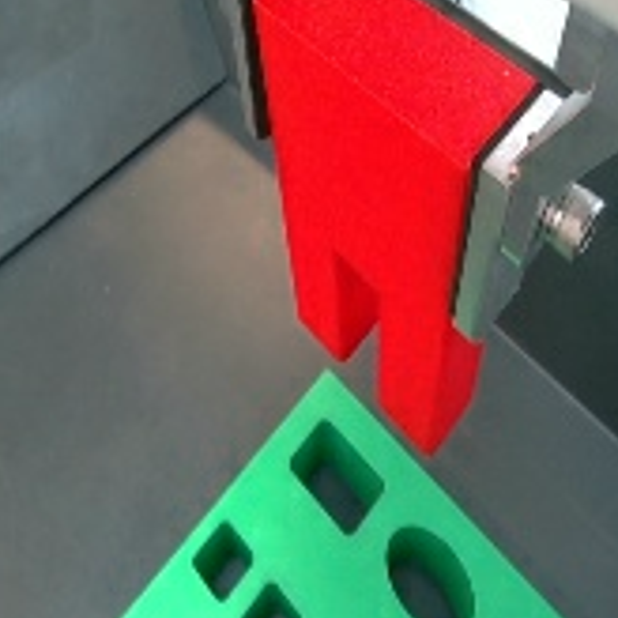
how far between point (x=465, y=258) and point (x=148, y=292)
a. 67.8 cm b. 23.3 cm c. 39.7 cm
c
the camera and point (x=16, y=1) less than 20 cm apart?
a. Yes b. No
b
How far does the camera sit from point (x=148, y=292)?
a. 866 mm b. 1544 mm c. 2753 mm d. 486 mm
d
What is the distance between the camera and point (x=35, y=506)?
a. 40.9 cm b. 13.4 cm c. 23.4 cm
a
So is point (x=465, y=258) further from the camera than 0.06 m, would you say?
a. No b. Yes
b
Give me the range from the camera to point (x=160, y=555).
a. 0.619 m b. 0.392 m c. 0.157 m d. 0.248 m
b
